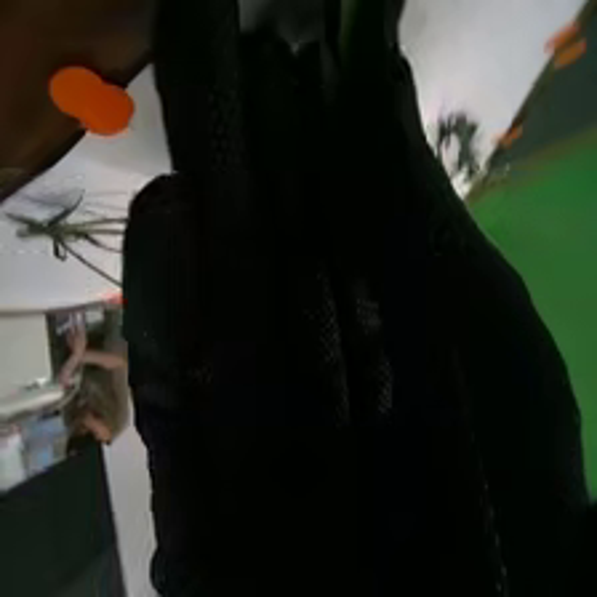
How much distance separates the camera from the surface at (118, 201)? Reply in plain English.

Close to 0.132 m.

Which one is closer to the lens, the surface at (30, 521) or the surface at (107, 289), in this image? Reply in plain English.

Should be the surface at (107, 289).

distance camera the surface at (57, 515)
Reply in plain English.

It's roughly 0.605 m from the lens.

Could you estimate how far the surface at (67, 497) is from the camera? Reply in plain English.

About 0.635 m from the camera.

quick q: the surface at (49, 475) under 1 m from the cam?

Yes.

